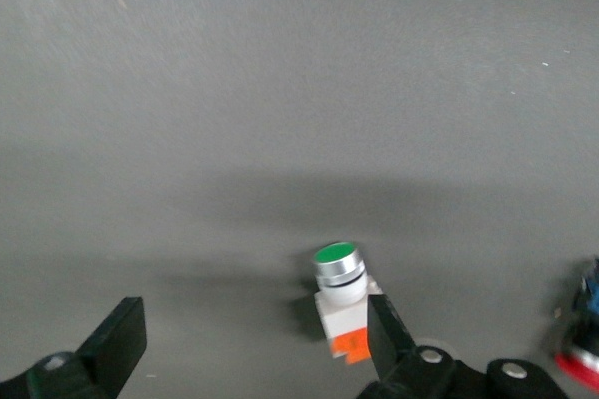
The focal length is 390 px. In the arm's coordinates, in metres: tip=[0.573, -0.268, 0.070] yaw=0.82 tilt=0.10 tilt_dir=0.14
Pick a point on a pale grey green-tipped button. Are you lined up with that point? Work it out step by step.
Pale grey green-tipped button: at (337, 261)
Where the gripper would land: (256, 258)
Offset right in the image: about 0.046 m
Offset up in the image: about 0.005 m
Image right, in the arm's axes = (cos(yaw), sin(yaw)) = (cos(0.82), sin(0.82)) = (0.682, 0.731)
Image up, in the arm's axes = (-sin(yaw), cos(yaw)) = (-0.731, 0.682)
Move = offset right * image right + offset up * image up = 0.046 * (0.682, 0.731) + 0.005 * (-0.731, 0.682) = (0.028, 0.037) m
New position = tip + move = (0.573, -0.268) + (0.028, 0.037) = (0.601, -0.231) m
Distance to move = sqrt(0.028^2 + 0.037^2) = 0.046 m
Lined up (within 0.02 m)? 0.046 >= 0.02, so no
